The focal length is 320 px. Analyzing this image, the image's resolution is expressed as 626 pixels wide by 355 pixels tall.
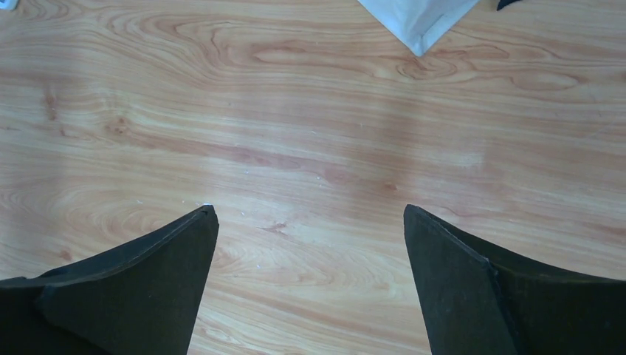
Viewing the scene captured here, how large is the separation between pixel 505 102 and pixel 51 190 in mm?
465

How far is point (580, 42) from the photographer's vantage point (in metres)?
0.23

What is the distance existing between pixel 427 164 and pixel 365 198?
59 mm

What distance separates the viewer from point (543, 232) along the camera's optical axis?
250mm

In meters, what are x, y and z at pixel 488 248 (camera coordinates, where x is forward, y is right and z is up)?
(0.091, 0.051, -0.021)

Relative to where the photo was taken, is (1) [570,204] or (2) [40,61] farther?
(2) [40,61]

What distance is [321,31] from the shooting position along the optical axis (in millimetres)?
268

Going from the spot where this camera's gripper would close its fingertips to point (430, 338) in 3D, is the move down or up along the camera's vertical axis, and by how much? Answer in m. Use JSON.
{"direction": "down", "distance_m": 0.043}

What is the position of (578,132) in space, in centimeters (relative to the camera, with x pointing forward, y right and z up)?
(23.6, 20.2, 3.2)

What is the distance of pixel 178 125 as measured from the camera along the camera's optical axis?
1.014 ft

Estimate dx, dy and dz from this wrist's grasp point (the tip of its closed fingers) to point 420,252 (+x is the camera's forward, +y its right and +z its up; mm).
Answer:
(-24, 50, -12)

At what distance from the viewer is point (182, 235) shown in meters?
0.11

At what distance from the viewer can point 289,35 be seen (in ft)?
0.90

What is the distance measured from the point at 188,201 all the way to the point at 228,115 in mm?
96

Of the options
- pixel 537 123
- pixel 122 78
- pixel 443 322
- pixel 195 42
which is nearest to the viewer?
pixel 443 322

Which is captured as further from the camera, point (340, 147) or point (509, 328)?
point (340, 147)

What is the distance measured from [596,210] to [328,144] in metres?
0.21

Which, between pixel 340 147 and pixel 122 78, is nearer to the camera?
pixel 340 147

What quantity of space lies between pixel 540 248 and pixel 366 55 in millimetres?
210

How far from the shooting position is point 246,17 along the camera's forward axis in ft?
0.92

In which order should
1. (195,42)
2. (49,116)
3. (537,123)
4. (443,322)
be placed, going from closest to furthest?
1. (443,322)
2. (537,123)
3. (195,42)
4. (49,116)

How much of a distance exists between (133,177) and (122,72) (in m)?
0.11

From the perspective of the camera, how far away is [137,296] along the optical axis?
8.3 centimetres

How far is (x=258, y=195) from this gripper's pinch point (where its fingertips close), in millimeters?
157

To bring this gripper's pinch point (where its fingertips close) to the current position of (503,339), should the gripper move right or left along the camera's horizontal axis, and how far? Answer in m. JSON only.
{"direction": "right", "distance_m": 0.050}

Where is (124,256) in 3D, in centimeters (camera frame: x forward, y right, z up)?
(8.7, -5.1, -2.2)

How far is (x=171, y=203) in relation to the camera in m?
0.32
